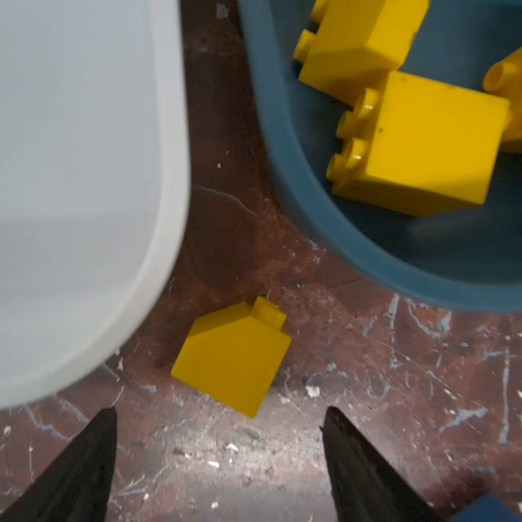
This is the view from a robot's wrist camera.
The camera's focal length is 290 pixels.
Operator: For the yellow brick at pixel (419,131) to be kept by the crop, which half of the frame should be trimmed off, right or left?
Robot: left
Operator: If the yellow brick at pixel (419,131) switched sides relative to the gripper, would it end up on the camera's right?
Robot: no
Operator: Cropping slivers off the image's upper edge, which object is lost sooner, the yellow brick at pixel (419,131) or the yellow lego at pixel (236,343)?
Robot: the yellow brick
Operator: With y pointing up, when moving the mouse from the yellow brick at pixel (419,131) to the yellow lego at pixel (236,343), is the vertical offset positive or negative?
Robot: negative
